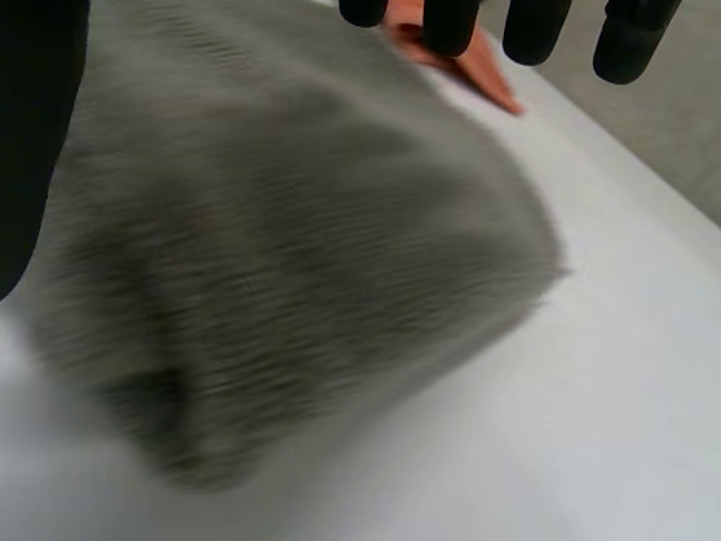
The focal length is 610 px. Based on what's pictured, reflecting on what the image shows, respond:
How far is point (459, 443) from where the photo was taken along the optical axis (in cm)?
20.5

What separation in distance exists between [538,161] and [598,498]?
308mm

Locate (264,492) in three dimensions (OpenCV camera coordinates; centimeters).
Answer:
(-2.5, 5.7, 15.6)

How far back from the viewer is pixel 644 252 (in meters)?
0.444

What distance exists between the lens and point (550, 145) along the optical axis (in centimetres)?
52.8

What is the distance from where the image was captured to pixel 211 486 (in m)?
0.151

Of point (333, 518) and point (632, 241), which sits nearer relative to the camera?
point (333, 518)

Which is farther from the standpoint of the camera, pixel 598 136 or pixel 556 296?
pixel 598 136

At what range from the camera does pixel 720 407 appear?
0.322 m

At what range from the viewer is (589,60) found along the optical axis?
0.724 m

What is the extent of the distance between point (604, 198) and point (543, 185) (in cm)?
8.6

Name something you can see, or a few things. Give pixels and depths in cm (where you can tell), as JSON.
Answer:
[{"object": "orange cloth", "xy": [479, 65], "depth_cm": 51.4}, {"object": "towel", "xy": [296, 258]}]

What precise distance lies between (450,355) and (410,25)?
13.09 inches

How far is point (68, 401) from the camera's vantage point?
0.148 metres

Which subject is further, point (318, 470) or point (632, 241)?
point (632, 241)

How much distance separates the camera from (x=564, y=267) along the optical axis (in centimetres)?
35.1

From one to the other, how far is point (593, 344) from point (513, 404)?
8.9cm

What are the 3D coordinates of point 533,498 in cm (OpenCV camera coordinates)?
(5.7, 7.6, 20.3)
